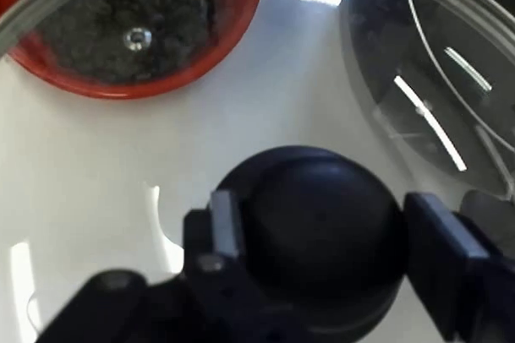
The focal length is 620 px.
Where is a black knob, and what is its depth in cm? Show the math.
Pixel: (320, 210)
Opposite edges: (246, 160), (390, 304)
Apparent span = √((390 − 246)² + (304 − 160)²) = 204 px
Physical span ≈ 5.4 cm
Depth = focal length × physical span / apparent span = 620 × 5.4 / 204 = 16.4 cm
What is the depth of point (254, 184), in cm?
16.6
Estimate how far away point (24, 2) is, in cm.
21.6
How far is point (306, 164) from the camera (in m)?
0.167
